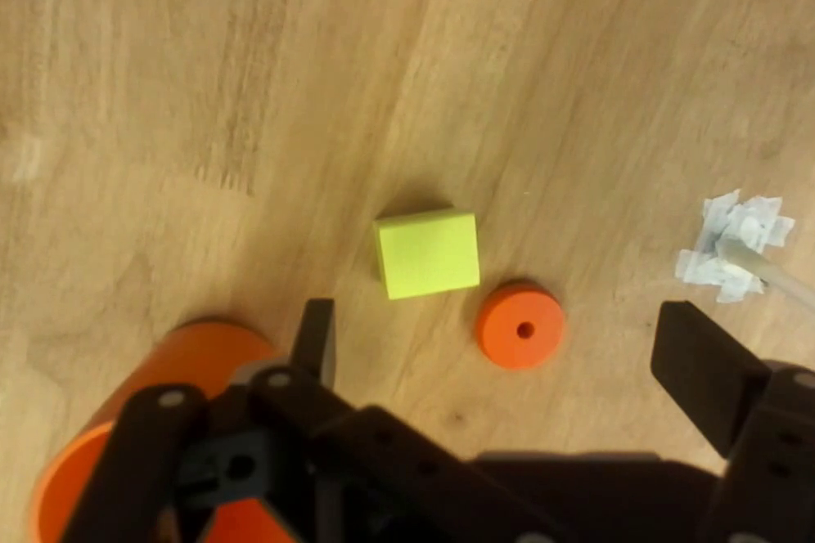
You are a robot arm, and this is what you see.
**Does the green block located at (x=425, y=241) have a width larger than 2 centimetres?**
Yep.

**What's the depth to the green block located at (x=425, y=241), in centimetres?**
Around 21.1 centimetres.

